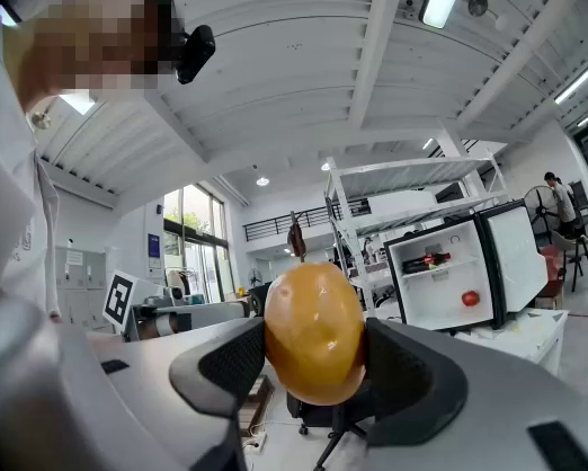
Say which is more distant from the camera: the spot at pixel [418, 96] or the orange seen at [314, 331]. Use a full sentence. Between the spot at pixel [418, 96] and the orange seen at [314, 331], the greater distance from the camera belongs to the spot at pixel [418, 96].
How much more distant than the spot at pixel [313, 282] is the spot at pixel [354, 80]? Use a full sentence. The additional distance from the camera to the spot at pixel [354, 80], beyond the spot at pixel [313, 282], is 1.21 m.
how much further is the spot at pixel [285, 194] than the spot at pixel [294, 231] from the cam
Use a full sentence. Depth-wise, the spot at pixel [285, 194] exceeds the spot at pixel [294, 231] by 5.78 m.
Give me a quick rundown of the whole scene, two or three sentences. A gripper holds a yellow-orange fruit in the foreground of a bright, white-walled workshop or lab. To the right, an open mini fridge holds a dark bottle with a red label and a round red fruit, with a white metal rack behind it. There are big windows on the left, an office chair below the fruit, and a person near a large fan at the far right.
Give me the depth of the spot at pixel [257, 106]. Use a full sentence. The depth of the spot at pixel [257, 106] is 1.51 m.
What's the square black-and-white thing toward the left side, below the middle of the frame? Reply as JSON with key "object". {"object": "fiducial marker"}
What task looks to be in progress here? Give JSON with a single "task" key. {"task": "holding a yellow-orange fruit in the gripper, possibly to move it to or from the open mini fridge"}
